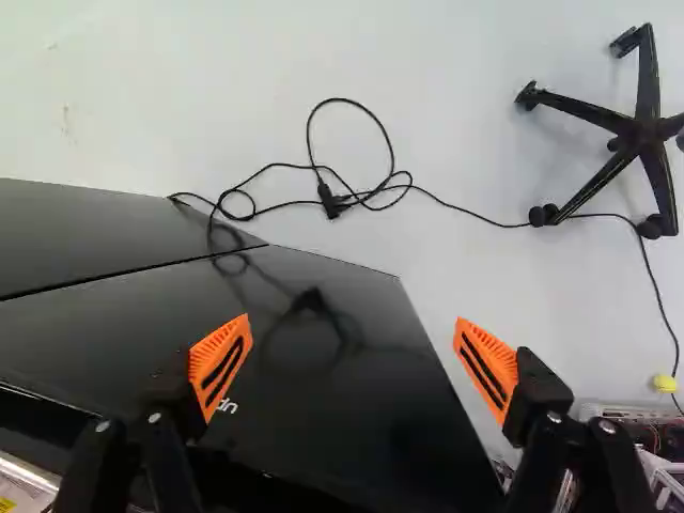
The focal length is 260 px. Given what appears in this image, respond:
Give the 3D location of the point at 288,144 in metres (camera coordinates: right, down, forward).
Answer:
(-0.221, -0.424, 0.878)

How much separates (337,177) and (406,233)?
310 mm

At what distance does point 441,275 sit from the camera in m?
0.917

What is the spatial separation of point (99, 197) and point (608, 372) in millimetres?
1709

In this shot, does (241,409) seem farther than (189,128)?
No

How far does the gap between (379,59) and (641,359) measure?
4.697ft

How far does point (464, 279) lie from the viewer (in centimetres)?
91.5

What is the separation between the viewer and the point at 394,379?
10.65 inches

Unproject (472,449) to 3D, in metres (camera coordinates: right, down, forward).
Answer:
(0.096, 0.145, 0.202)

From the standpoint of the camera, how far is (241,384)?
20.6 centimetres

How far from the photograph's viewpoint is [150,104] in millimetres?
883

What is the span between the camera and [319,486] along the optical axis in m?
0.143

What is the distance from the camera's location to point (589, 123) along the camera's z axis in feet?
2.660

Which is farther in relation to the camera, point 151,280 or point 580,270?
point 580,270

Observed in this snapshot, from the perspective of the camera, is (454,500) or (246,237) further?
(246,237)

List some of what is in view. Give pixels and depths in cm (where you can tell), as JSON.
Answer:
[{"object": "glossy black panel", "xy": [321, 395], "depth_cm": 21.7}, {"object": "pale floor", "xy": [214, 76], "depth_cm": 85.6}, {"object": "thin black cable", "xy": [353, 198]}]

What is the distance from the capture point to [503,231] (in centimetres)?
88.1

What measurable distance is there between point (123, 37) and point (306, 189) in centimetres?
84.1
